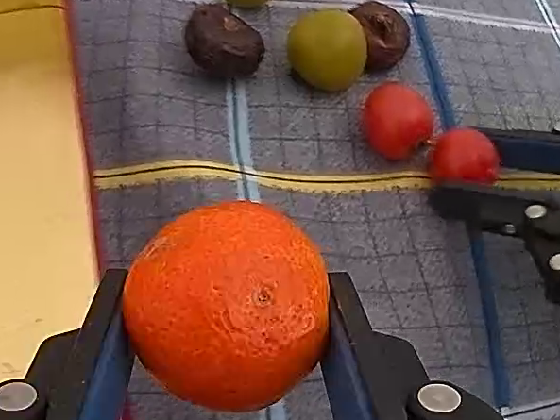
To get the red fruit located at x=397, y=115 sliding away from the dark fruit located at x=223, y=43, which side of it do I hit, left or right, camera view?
left
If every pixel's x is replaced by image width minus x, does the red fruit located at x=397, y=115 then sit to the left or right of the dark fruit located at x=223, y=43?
left
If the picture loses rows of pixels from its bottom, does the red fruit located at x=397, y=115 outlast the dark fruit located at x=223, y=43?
no
